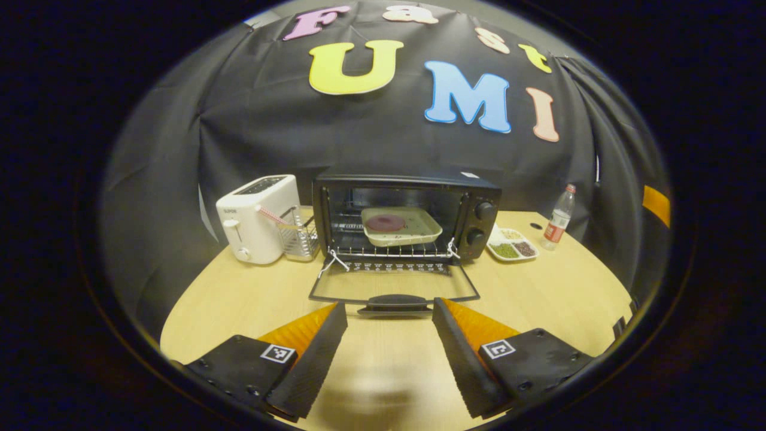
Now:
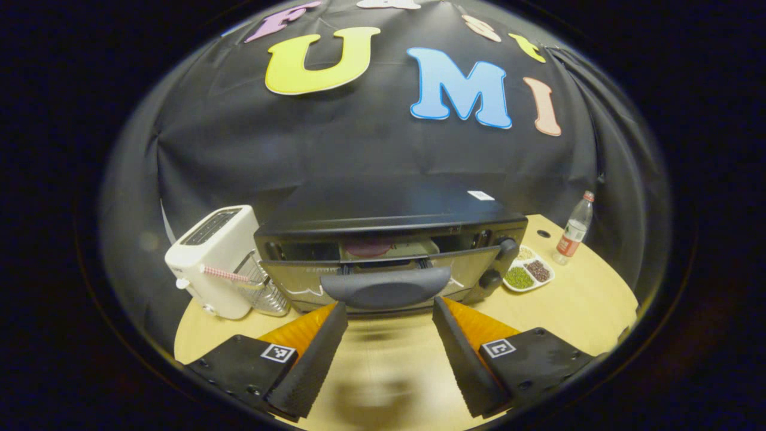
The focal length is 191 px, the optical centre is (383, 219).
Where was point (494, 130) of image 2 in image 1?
[495, 134]
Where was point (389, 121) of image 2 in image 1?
[409, 122]
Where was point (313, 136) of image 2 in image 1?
[345, 129]
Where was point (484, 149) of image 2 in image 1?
[487, 150]
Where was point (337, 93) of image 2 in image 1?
[368, 96]
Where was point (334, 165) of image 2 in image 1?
[360, 154]
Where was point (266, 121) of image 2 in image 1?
[305, 113]
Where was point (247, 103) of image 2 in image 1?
[292, 96]
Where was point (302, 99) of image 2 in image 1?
[339, 98]
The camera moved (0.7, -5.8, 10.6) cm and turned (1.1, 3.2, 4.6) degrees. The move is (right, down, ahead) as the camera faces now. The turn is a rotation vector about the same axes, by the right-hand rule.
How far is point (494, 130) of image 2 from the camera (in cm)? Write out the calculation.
Match in image 1: (495, 134)
Lens distortion: too large to triangulate
Depth ≈ 50.1 cm
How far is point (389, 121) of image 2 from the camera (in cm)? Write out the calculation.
Match in image 1: (409, 122)
Lens distortion: too large to triangulate
Depth ≈ 46.3 cm
